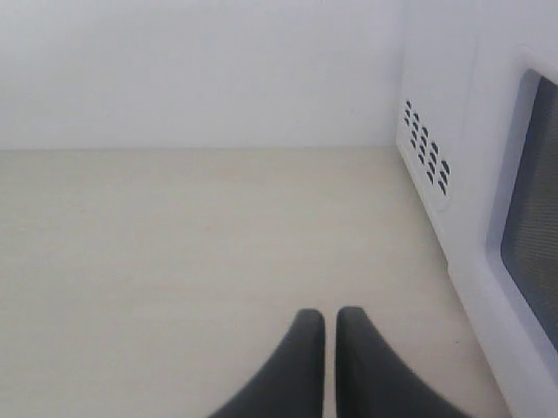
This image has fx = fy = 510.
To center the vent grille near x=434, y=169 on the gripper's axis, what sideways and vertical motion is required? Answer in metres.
Right: 0.091 metres / down: 0.043 metres
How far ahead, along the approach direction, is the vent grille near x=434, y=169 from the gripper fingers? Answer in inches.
14.0 inches
